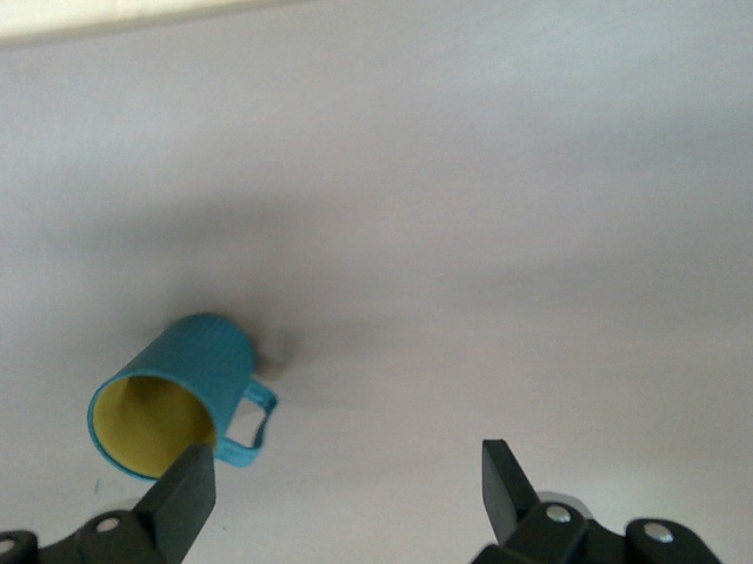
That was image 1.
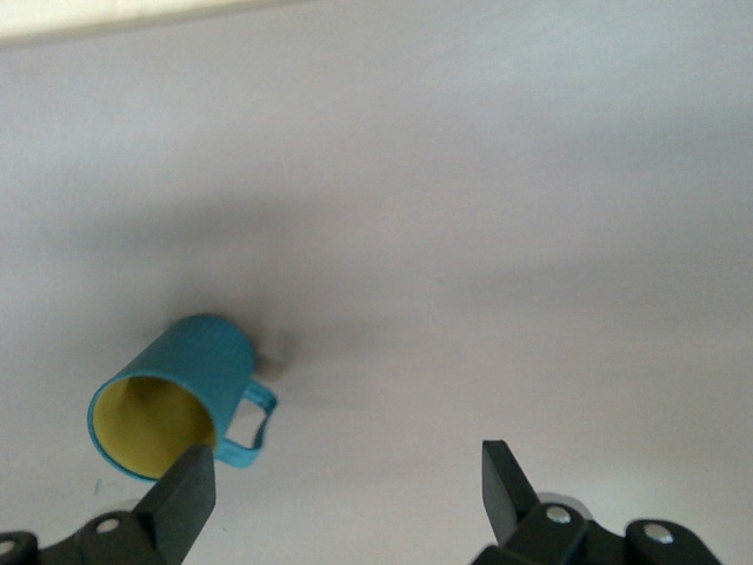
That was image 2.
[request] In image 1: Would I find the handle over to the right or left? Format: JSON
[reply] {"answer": "left"}
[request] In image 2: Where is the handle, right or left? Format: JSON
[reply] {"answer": "left"}
